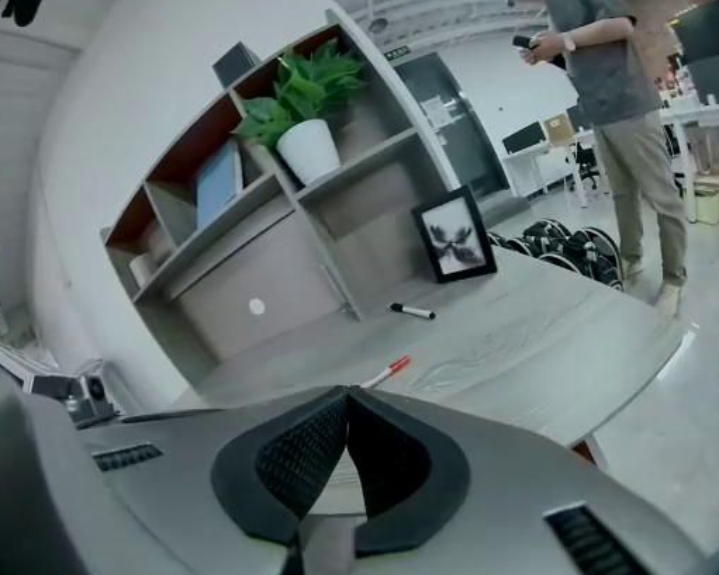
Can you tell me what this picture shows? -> A gripper points toward a wooden desk with two markers, a framed picture and shelves holding a potted plant, while a person stands in an office behind it.
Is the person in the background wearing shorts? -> No, long trousers.
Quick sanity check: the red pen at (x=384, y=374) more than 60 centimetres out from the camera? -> No
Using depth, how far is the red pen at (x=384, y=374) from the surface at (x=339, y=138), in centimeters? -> 48.6 centimetres
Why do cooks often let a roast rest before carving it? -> So it keeps more of its juices.
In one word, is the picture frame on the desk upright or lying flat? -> Upright
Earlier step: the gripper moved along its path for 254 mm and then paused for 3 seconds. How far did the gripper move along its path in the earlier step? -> It moved 254 mm.
